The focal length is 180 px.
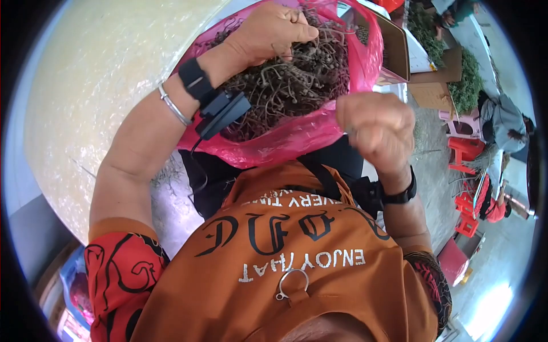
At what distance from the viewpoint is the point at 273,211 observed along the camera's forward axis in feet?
0.70

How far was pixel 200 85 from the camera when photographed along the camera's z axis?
0.15 meters

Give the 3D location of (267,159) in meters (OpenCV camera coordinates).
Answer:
(-0.009, -0.022, 0.265)

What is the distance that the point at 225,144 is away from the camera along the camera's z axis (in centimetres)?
24.6

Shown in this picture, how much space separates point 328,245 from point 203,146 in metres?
0.21

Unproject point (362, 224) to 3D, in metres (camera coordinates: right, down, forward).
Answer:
(0.108, 0.061, 0.185)

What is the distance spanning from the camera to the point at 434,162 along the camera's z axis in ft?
3.82

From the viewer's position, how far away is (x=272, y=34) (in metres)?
0.14

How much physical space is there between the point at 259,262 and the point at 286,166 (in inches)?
9.80

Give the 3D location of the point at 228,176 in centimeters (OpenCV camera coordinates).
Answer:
(-9.7, 0.5, 37.5)

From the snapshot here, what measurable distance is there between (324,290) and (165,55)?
324mm

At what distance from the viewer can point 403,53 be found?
29.7cm

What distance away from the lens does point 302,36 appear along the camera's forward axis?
6.28 inches

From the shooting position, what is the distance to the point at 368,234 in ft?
0.57

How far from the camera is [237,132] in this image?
293 millimetres
